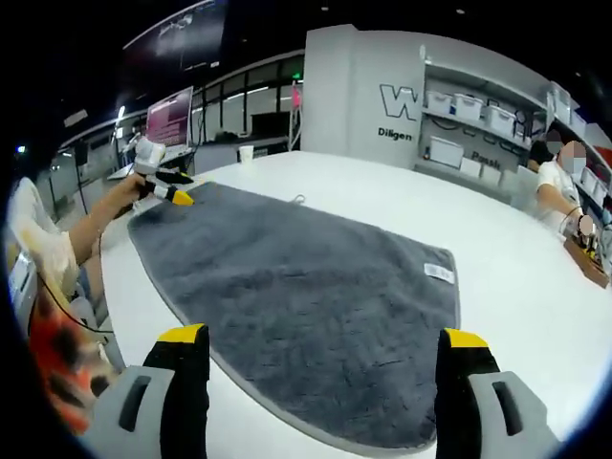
* **the point at column 166, row 299 vs the point at column 251, row 126 farther:** the point at column 251, row 126
* **the point at column 393, row 98 z-depth:** 6.6 feet
* **the point at column 265, row 116 distance from viewpoint:** 10.2 feet
* **farther one between the point at column 421, row 304 and the point at column 384, row 267:** the point at column 384, row 267
* **the point at column 207, row 90 distance to camera:** 12.4 feet
* **the point at column 421, row 304 to the point at column 265, row 116 dist:** 12.7 feet
* **3D distance between the point at column 207, row 90 and the point at column 251, row 126:** 7.4 feet
